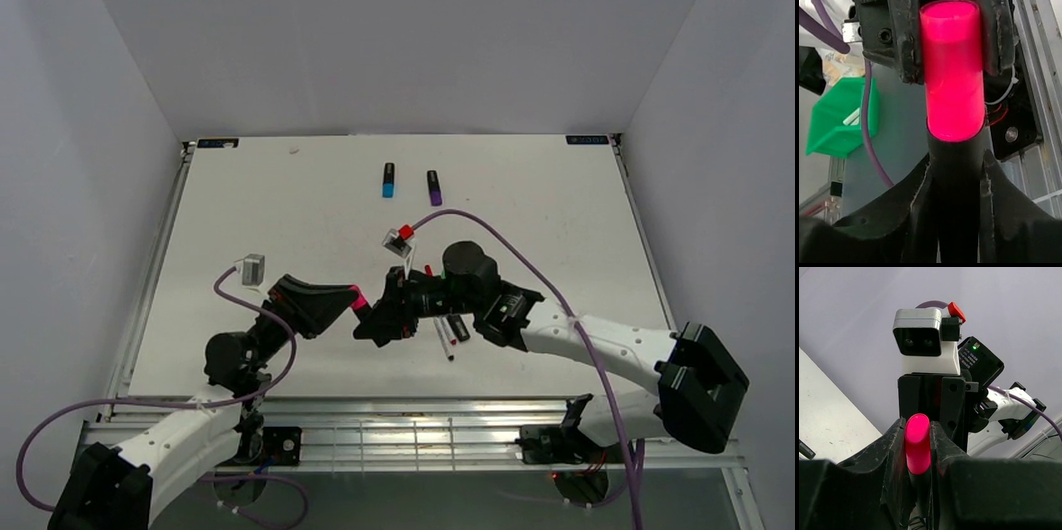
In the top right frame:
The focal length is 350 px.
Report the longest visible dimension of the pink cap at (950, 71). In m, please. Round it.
0.04 m end to end.
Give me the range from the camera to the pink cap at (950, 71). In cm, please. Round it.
It's 9 cm away.
